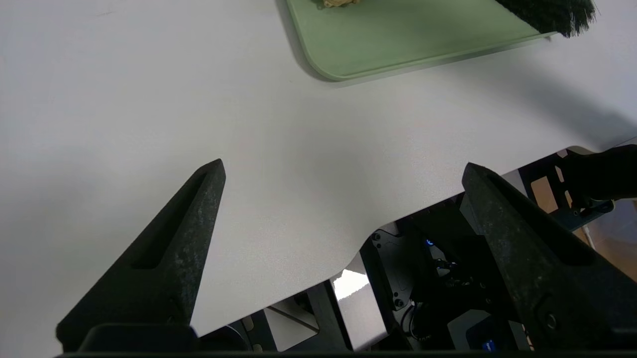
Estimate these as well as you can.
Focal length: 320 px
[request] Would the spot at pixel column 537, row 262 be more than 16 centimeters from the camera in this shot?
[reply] No.
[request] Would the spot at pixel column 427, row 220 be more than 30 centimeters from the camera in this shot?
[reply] Yes.
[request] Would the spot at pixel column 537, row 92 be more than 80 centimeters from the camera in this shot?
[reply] No.
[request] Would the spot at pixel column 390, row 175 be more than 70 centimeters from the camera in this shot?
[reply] No.
